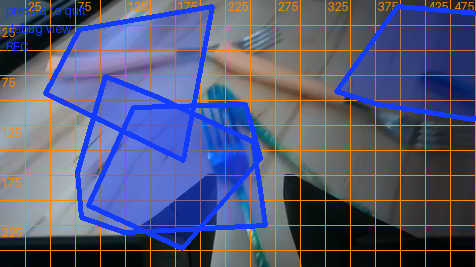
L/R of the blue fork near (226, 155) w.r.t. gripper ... left
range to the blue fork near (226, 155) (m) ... 0.171
